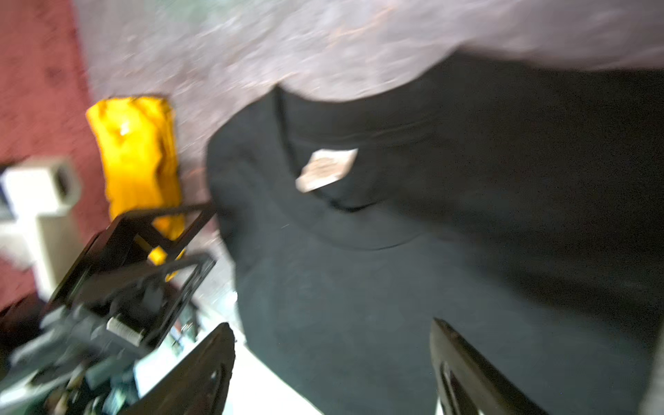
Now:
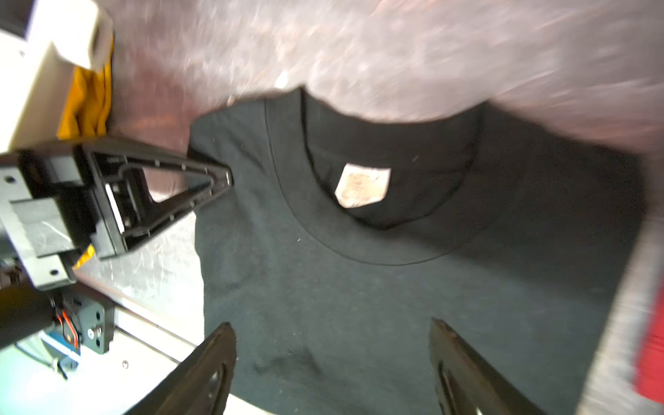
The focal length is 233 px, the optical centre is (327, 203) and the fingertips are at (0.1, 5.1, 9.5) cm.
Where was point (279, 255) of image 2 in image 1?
[272, 242]
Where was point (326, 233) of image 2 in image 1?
[306, 217]
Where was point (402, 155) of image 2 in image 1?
[368, 129]
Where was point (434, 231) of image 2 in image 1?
[408, 208]
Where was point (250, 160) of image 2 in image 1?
[245, 160]
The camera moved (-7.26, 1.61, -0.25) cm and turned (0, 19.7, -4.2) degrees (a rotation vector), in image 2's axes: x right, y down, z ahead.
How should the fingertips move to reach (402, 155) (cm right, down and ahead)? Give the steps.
In image 1: (368, 129)
Lens distortion: small
With the camera's turn undone = (368, 129) rotated by (0, -19.7, 4.2) degrees = (292, 130)
Disparity in x = 292 - 402 = -110 px
Pixels from centre = 292 - 327 = -35 px
Depth = (focal length × move right - pixels from centre × move ahead) / disparity = (233 × (-7.26) - (-35) × (-0.25)) / (-110) = (-1691.58 - 8.75) / (-110) = -1700.33 / (-110) = 15.5 cm
Right of the camera ≈ 4.9 cm
Down from the camera ≈ -3.0 cm
Offset = (right, down, depth) - fingertips = (4.9, -3.0, 15.5) - (0.1, 5.1, 9.5) = (4.8, -8.1, 6.0) cm
Between the fingers? no
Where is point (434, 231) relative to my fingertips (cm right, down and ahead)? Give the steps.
In image 1: (408, 208)
Lens distortion: small
With the camera's turn undone = (408, 208) rotated by (0, -19.7, 4.2) degrees = (324, 210)
Disparity in x = 324 - 434 = -110 px
Pixels from centre = 324 - 327 = -3 px
Depth = (focal length × move right - pixels from centre × move ahead) / disparity = (233 × (-7.26) - (-3) × (-0.25)) / (-110) = (-1691.58 - 0.75) / (-110) = -1692.33 / (-110) = 15.4 cm
Right of the camera ≈ 7.1 cm
Down from the camera ≈ 1.7 cm
Offset = (right, down, depth) - fingertips = (7.1, 1.7, 15.4) - (0.1, 5.1, 9.5) = (7.0, -3.4, 5.9) cm
Between the fingers? no
